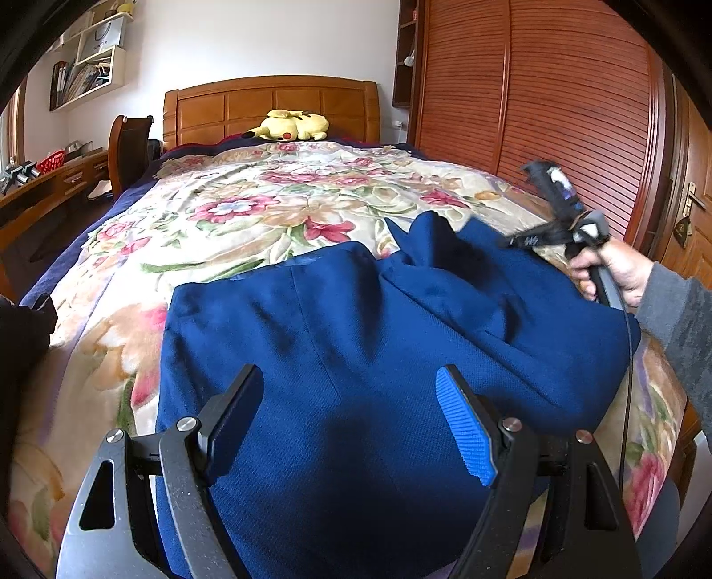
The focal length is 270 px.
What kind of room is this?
It is a bedroom.
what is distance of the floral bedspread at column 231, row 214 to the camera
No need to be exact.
Roughly 504 mm.
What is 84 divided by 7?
It is 12.
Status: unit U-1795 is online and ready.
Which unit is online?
The unit online is U-1795.
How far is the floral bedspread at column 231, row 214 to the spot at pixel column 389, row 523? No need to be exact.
~557 mm
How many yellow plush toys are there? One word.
One
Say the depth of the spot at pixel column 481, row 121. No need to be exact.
The spot at pixel column 481, row 121 sits about 953 mm away.
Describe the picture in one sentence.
A dark blue cloth lies on a floral-covered bed in a bedroom, with black gripper jaws in front and a hand holding a black device at the right.
